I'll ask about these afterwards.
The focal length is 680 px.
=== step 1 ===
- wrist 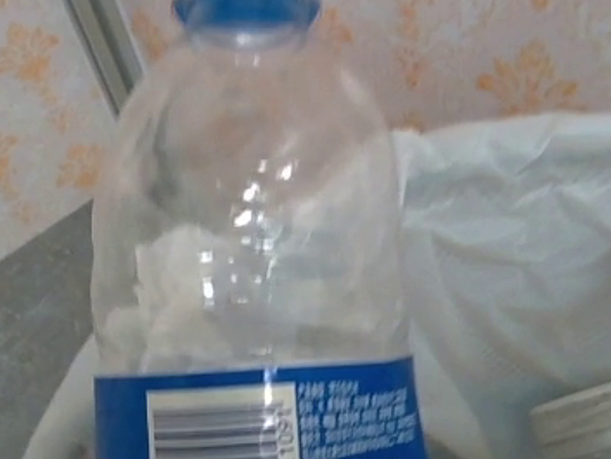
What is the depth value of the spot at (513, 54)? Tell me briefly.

Roughly 0.299 m.

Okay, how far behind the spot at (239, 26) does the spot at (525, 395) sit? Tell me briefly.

Around 0.107 m deeper.

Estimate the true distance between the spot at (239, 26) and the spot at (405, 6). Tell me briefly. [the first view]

Estimated: 0.220 m.

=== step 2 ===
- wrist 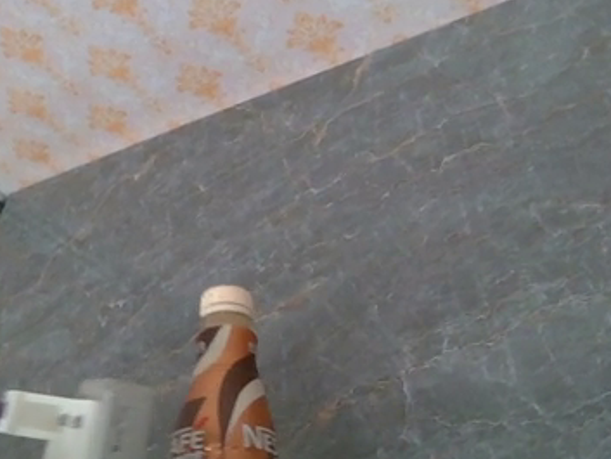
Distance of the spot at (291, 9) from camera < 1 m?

yes

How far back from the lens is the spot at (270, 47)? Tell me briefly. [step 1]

0.132 m.

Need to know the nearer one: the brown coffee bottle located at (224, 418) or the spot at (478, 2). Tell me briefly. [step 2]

Pretty sure it's the brown coffee bottle located at (224, 418).

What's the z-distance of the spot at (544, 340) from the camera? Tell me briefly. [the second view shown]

It's about 0.405 m away.

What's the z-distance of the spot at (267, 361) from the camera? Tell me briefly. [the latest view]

0.514 m from the camera.

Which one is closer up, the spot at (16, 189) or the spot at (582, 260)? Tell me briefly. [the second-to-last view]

The spot at (582, 260) is nearer.

